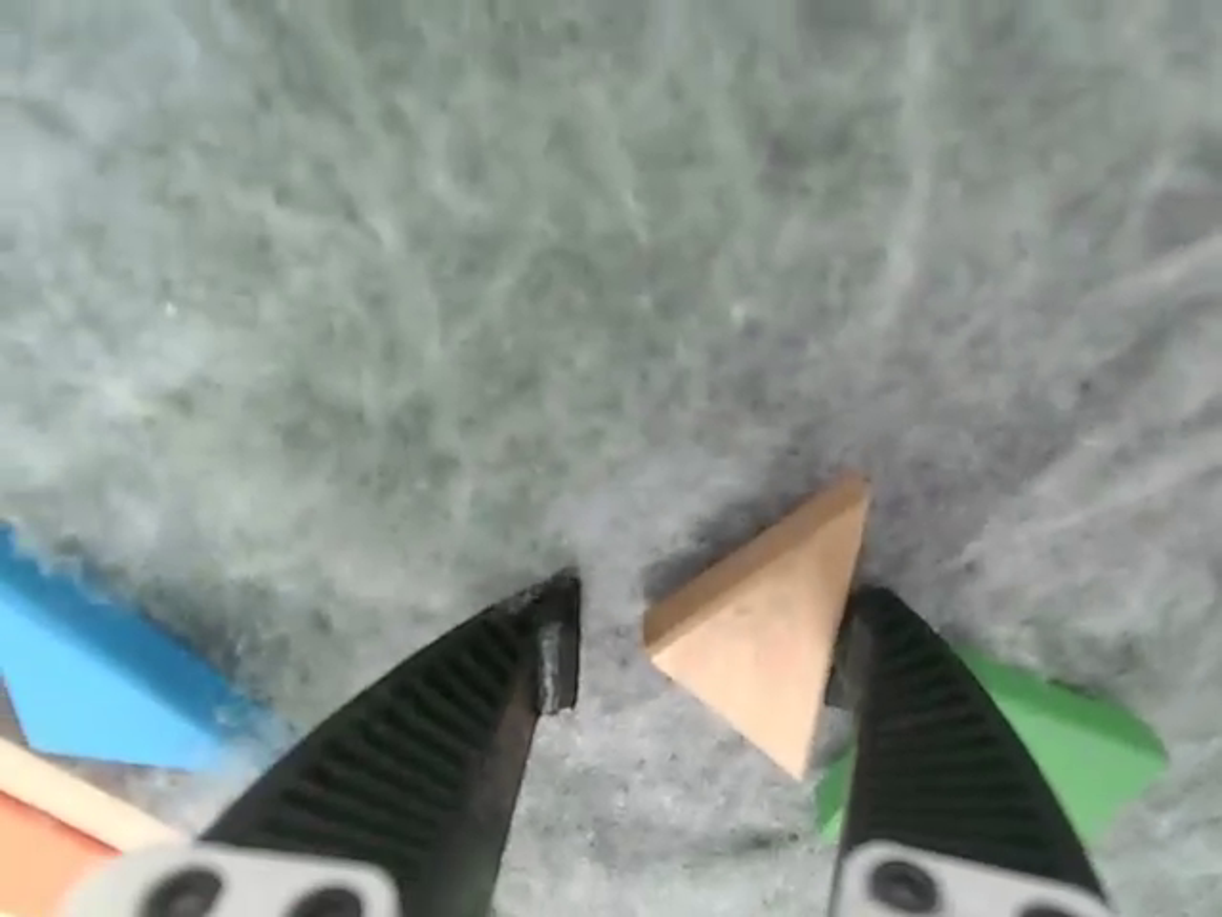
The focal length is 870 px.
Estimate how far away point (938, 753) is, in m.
0.09
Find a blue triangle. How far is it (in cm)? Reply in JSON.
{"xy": [96, 679], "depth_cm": 11.3}
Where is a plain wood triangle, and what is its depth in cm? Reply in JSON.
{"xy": [764, 642], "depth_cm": 11.5}
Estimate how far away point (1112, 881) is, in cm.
14.9
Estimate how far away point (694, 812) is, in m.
0.14
